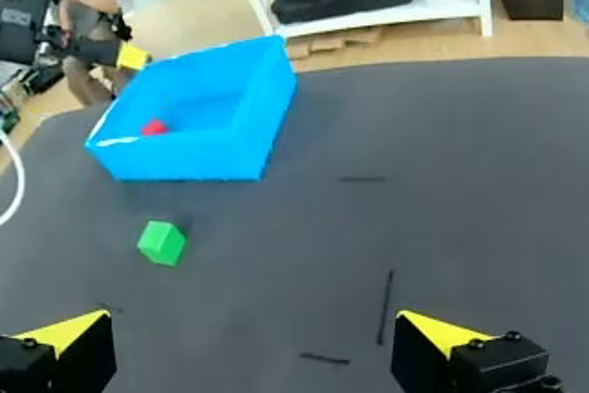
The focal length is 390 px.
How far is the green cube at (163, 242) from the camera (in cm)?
38.2
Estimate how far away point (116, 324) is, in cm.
33.9
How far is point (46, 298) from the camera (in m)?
0.40
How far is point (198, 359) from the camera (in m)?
0.29
